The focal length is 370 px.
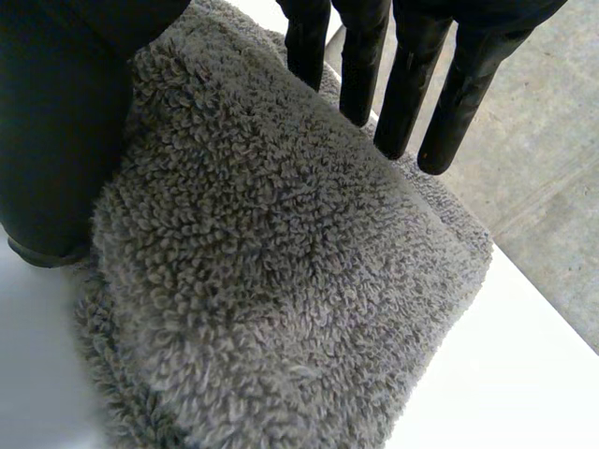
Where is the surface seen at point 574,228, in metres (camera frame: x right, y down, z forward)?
(0.426, 0.011, 0.560)

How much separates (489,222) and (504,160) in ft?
0.355

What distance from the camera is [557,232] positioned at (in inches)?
22.57

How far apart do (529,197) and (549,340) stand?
0.297 meters

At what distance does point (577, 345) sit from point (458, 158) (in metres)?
0.350

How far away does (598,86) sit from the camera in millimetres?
553

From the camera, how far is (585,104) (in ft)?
1.842

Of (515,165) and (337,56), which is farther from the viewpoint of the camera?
(337,56)

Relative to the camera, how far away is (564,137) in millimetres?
575

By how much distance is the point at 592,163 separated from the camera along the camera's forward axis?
551 millimetres

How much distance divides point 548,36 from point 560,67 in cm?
5.8

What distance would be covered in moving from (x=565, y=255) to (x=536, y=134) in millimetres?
201

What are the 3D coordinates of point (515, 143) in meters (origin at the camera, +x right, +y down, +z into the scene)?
(0.370, -0.132, 0.618)

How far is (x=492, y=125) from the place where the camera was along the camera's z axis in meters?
0.642

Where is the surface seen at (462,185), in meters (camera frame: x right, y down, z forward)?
(0.302, -0.065, 0.667)

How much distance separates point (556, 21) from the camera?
59.2 centimetres

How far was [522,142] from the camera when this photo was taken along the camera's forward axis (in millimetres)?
611

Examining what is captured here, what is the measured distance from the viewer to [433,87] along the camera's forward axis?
709mm

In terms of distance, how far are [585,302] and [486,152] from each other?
28.1cm

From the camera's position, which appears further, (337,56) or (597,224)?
(337,56)
